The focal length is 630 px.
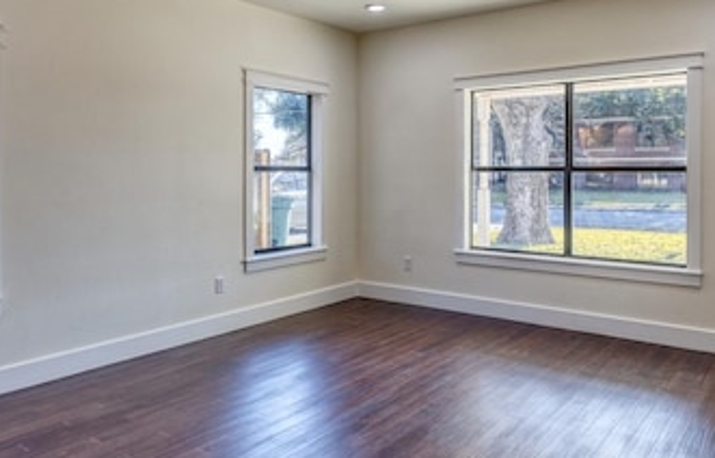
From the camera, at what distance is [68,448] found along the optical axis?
3.18 meters

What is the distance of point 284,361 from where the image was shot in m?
4.53

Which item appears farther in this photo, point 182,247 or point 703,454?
point 182,247

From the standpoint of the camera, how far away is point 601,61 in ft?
16.4

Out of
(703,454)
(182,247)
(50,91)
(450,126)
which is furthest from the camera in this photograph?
(450,126)

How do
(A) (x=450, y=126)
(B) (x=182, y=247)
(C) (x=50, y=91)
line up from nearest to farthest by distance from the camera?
1. (C) (x=50, y=91)
2. (B) (x=182, y=247)
3. (A) (x=450, y=126)

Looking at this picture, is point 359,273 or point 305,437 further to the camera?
point 359,273

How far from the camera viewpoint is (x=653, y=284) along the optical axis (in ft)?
16.4

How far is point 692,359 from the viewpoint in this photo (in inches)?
182

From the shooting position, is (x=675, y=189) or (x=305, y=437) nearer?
(x=305, y=437)

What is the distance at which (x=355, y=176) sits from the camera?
6.59 meters

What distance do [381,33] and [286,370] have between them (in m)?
3.59

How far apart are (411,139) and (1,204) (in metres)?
3.69

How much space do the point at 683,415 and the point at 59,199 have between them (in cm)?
390

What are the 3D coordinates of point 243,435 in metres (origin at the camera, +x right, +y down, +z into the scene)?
(-0.58, 1.02, 3.34)

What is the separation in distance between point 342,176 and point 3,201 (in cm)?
333

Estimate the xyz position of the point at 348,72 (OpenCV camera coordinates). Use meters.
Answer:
(-0.09, -1.63, 6.38)

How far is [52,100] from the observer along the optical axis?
394cm

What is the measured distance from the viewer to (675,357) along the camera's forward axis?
468cm

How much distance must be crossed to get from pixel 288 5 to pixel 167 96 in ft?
4.62

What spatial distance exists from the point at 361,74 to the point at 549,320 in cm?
301

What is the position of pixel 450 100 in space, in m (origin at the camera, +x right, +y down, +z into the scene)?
(0.87, -1.23, 5.91)

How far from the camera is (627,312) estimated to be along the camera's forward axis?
515cm
